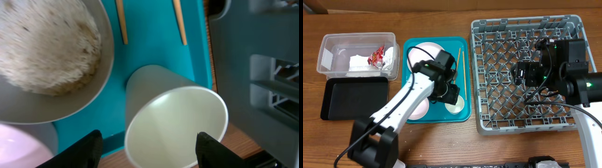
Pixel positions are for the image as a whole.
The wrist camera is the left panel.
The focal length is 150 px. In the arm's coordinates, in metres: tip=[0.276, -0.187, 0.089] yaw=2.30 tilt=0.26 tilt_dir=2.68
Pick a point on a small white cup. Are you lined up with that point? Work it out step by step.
Small white cup: at (172, 121)
Going straight down, the gripper lands at: (131, 86)
Offset right in the picture ≈ 0.038 m
Offset up in the picture ≈ -0.026 m
Picture right, in the arm's axes = (cos(yaw), sin(yaw)) = (cos(2.30), sin(2.30)) = (-0.666, 0.746)
Picture up, in the arm's axes = (-sin(yaw), cos(yaw)) = (-0.746, -0.666)
Move = offset right × picture right + offset up × picture up = 0.038 × (-0.666, 0.746) + (-0.026) × (-0.746, -0.666) = (-0.006, 0.046) m
Target = tip + move = (0.276, -0.187) + (-0.006, 0.046) = (0.270, -0.141) m
Length of the move = √((-0.006)² + 0.046²) = 0.046 m
Lined up (within 0.02 m)? 0.046 ≥ 0.02, so no
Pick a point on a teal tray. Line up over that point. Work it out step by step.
Teal tray: at (154, 28)
Going straight down, the gripper lands at: (131, 86)
Offset right in the picture ≈ 0.025 m
Offset up in the picture ≈ 0.064 m
Picture right, in the arm's axes = (cos(yaw), sin(yaw)) = (cos(2.30), sin(2.30)) = (-0.666, 0.746)
Picture up, in the arm's axes = (-sin(yaw), cos(yaw)) = (-0.746, -0.666)
Move = offset right × picture right + offset up × picture up = 0.025 × (-0.666, 0.746) + 0.064 × (-0.746, -0.666) = (-0.064, -0.024) m
Target = tip + move = (0.276, -0.187) + (-0.064, -0.024) = (0.212, -0.211) m
Length of the move = √((-0.064)² + (-0.024)²) = 0.068 m
Already lined up (within 0.02 m)? 0.068 ≥ 0.02, so no
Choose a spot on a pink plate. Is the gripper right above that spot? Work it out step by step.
Pink plate: at (19, 149)
Going straight down, the gripper lands at: (131, 86)
Offset right in the picture ≈ -0.127 m
Offset up in the picture ≈ -0.062 m
Picture right, in the arm's axes = (cos(yaw), sin(yaw)) = (cos(2.30), sin(2.30)) = (-0.666, 0.746)
Picture up, in the arm's axes = (-sin(yaw), cos(yaw)) = (-0.746, -0.666)
Move = offset right × picture right + offset up × picture up = -0.127 × (-0.666, 0.746) + (-0.062) × (-0.746, -0.666) = (0.131, -0.053) m
Target = tip + move = (0.276, -0.187) + (0.131, -0.053) = (0.407, -0.240) m
Length of the move = √(0.131² + (-0.053)²) = 0.141 m
Lined up (within 0.02 m)? 0.141 ≥ 0.02, so no
